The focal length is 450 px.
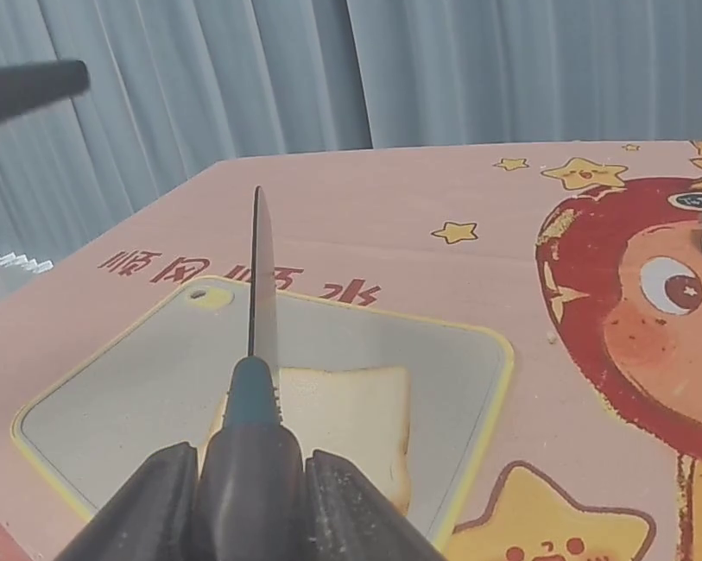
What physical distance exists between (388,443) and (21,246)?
2.94 meters

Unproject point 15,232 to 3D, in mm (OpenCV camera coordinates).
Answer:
(-2037, -252, 2245)

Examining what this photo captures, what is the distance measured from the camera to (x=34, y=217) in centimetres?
202.0

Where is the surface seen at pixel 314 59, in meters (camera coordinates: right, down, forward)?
(-0.073, -0.530, 1.002)

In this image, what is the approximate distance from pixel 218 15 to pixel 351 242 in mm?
1025

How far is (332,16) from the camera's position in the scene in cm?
94.7

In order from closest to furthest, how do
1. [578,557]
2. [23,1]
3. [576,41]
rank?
1. [578,557]
2. [576,41]
3. [23,1]

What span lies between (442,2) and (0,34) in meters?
1.84

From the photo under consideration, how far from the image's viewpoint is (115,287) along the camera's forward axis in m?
0.38

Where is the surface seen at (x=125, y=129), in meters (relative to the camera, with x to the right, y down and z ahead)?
(-0.804, -0.544, 1.421)

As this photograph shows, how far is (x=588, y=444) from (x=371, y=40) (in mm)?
962

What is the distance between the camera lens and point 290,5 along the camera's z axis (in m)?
0.96

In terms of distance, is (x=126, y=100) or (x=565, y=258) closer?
(x=565, y=258)

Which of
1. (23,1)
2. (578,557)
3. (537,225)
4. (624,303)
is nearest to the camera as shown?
(578,557)

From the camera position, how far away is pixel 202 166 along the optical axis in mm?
1386

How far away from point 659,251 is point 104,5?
1.58 metres

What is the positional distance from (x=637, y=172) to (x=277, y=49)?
3.035 ft

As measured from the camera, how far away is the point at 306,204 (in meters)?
0.47

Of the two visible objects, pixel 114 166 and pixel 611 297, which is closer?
pixel 611 297

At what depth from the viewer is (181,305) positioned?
0.33 metres

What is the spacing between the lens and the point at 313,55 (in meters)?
1.00

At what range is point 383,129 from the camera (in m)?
1.04

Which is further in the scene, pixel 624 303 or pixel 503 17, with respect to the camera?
pixel 503 17
